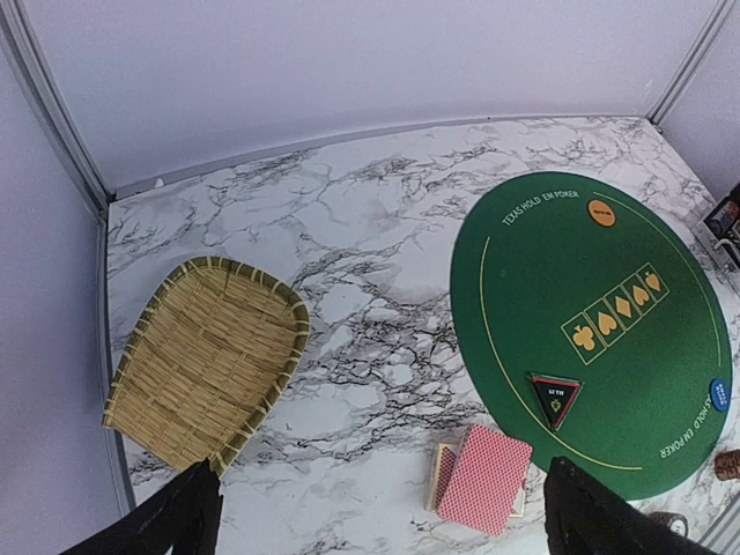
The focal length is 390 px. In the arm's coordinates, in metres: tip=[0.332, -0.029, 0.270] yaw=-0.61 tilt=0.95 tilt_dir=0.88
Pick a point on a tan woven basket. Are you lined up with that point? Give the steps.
Tan woven basket: at (214, 349)
Going straight down, the gripper lands at: (347, 487)
Gap right in the picture ≈ -0.136 m
Gap up in the picture ≈ 0.125 m
Picture right, in the arm's axes = (cos(yaw), sin(yaw)) = (cos(-0.61), sin(-0.61)) = (0.820, -0.573)
Picture up, in the arm's axes = (-sin(yaw), cos(yaw)) = (0.573, 0.820)
Move = gap right * picture right + gap up * picture up = -0.136 * (0.820, -0.573) + 0.125 * (0.573, 0.820) = (-0.040, 0.180) m
New position = tip + move = (0.332, -0.029) + (-0.040, 0.180) = (0.292, 0.151) m
Distance to move = sqrt((-0.040)^2 + 0.180^2) = 0.184 m
Lined up (within 0.02 m)? 0.184 >= 0.02, so no
